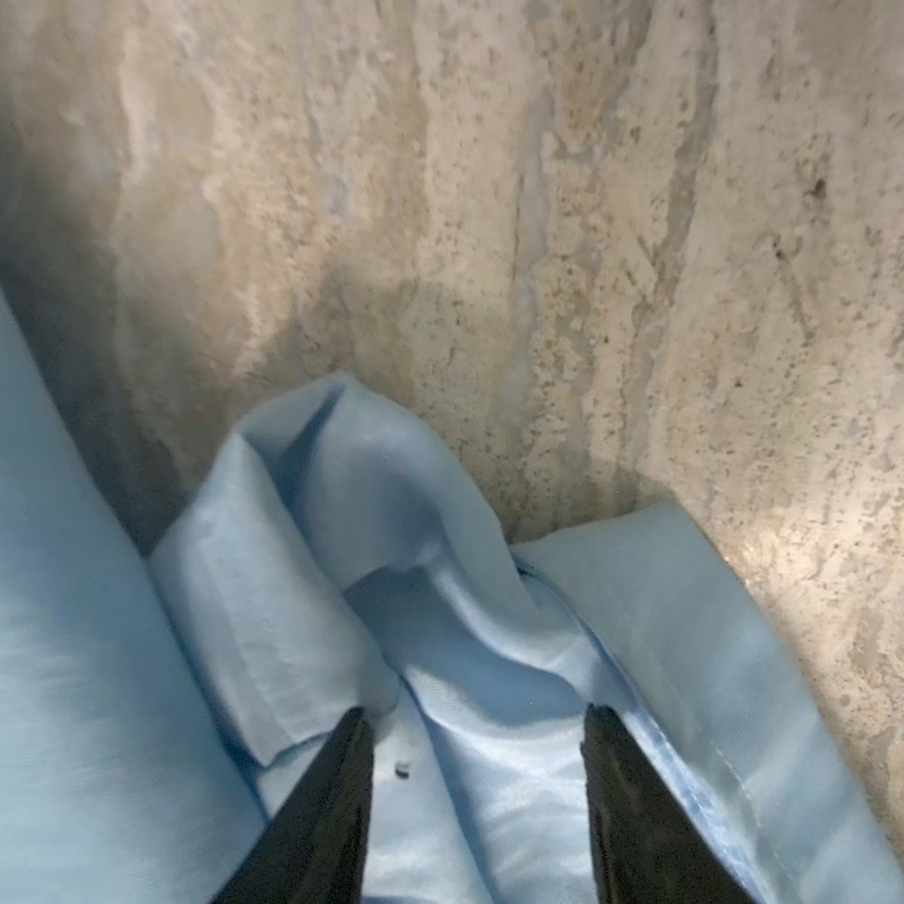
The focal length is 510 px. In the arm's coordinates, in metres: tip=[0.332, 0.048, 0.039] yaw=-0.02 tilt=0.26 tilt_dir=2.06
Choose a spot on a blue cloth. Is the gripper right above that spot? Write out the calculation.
Blue cloth: pixel (21, 723)
Going straight down, the gripper lands at: (487, 626)
Error right in the image ≈ -0.070 m
Error up in the image ≈ 0.012 m (measured in the arm's xy plane; from this camera angle, the point appears below the landing spot)
Image right, in the arm's axes = (cos(yaw), sin(yaw)) = (cos(-0.02), sin(-0.02)) = (1.000, -0.020)
Image up, in the arm's axes = (-sin(yaw), cos(yaw)) = (0.020, 1.000)
Move = error right * image right + error up * image up = -0.070 * (1.000, -0.020) + 0.012 * (0.020, 1.000) = (-0.070, 0.013) m
New position = tip + move = (0.332, 0.048) + (-0.070, 0.013) = (0.262, 0.061) m
Distance to move = sqrt((-0.070)^2 + 0.013^2) = 0.071 m
Lined up (within 0.02 m)? 0.071 >= 0.02, so no
